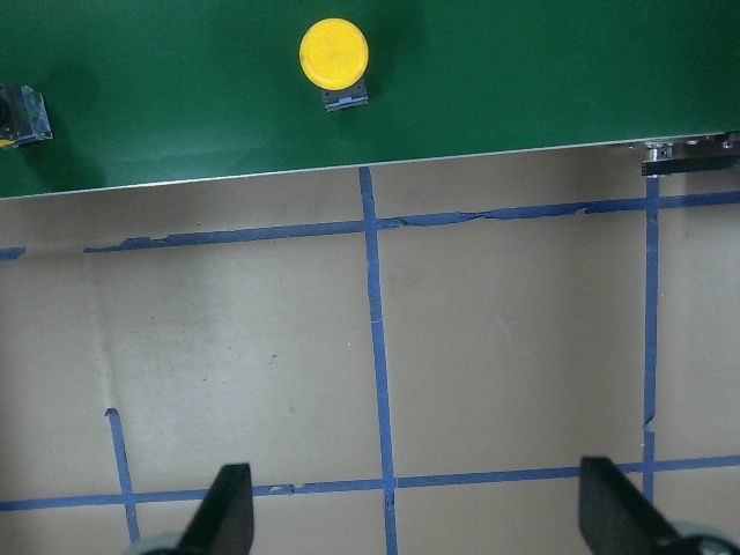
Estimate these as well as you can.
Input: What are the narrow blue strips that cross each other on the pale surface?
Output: They look like strips of tape laid out in a grid.
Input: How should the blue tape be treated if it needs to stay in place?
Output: Avoid snagging its edges.
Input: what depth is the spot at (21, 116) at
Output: The range from the camera to the spot at (21, 116) is 36.8 cm.
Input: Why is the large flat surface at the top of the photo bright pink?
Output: It isn't pink; the flat surface at the top is dark green.
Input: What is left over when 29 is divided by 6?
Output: The remainder is 5.
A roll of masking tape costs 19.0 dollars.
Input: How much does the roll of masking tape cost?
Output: The roll of masking tape costs 19.0 dollars.
